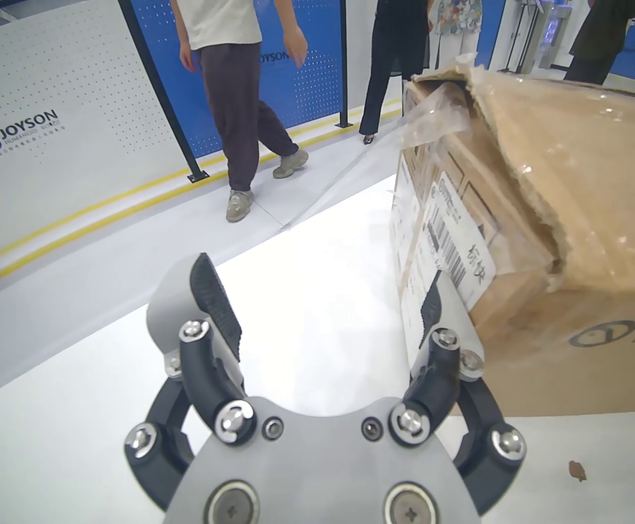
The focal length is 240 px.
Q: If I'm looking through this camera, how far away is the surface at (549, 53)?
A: Looks like 3248 mm.
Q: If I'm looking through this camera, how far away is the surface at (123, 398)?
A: Looks like 198 mm.
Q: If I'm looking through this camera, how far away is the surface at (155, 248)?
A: Looks like 1281 mm.
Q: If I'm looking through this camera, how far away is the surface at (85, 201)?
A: Looks like 1464 mm.
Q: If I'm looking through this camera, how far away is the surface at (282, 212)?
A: Looks like 1380 mm.
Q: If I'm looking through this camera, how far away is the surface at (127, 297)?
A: Looks like 1055 mm.
